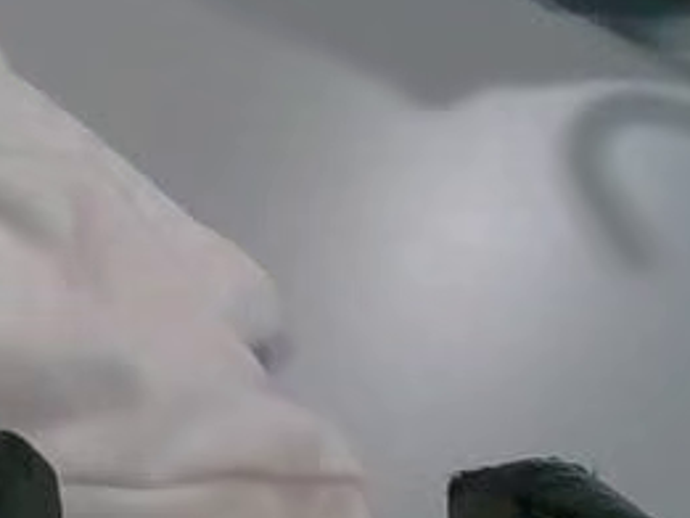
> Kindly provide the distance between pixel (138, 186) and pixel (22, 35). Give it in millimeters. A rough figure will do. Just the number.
50
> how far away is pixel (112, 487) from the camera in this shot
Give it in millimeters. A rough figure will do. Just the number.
116
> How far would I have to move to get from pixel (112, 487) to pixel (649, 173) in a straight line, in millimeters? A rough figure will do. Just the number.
135
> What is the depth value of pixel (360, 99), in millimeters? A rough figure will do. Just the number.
208
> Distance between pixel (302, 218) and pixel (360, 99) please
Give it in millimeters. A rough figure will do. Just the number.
35
